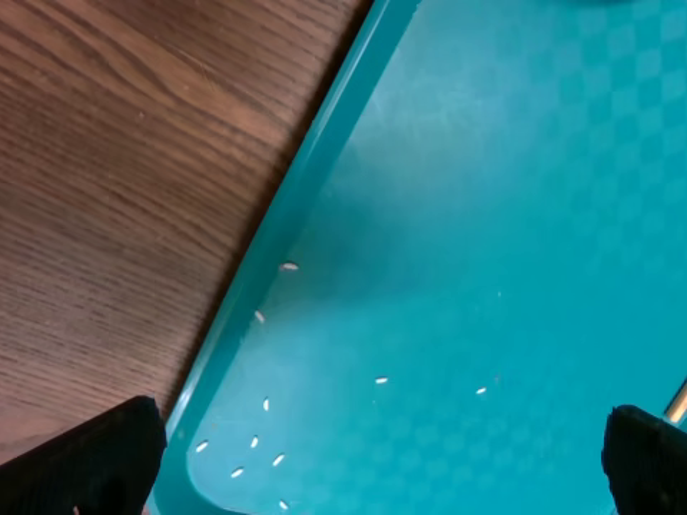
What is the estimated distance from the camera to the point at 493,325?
0.225 metres

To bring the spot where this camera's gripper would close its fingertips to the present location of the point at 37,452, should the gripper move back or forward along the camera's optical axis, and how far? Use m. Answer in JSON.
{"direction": "back", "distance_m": 0.023}

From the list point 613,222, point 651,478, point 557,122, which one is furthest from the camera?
point 613,222

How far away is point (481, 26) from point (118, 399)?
217 mm

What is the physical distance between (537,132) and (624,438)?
144 mm

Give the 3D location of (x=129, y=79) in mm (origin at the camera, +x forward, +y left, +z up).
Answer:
(168, 74, 62)

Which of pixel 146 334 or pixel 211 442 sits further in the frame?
pixel 211 442

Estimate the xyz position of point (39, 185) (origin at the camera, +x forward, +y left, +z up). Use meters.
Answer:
(0.176, 0.109, 0.026)

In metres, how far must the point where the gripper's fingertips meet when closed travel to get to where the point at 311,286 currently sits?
0.112

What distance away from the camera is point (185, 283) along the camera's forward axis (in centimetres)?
19.7

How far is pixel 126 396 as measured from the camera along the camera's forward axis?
212 mm

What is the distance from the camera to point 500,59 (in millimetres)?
181

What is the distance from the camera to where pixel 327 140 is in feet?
0.591

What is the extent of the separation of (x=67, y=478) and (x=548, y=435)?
0.834 feet

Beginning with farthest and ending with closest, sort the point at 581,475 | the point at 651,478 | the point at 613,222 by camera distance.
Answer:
the point at 581,475 → the point at 613,222 → the point at 651,478

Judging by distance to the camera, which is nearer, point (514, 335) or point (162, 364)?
point (162, 364)

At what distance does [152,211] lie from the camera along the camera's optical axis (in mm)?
185

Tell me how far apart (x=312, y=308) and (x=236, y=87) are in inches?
3.70

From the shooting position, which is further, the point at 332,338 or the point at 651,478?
the point at 332,338

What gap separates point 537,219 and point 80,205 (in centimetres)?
18.9

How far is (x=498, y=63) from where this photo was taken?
181 millimetres

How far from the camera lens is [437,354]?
8.87 inches

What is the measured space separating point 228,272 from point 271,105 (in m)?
0.070

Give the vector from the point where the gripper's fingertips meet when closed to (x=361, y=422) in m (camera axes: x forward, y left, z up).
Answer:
(0.138, -0.002, -0.049)

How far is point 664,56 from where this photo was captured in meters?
0.189

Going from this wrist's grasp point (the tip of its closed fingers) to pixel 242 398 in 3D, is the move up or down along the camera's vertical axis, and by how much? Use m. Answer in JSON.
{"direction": "down", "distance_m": 0.031}

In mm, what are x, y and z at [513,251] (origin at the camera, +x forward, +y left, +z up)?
(212, -80, 3)
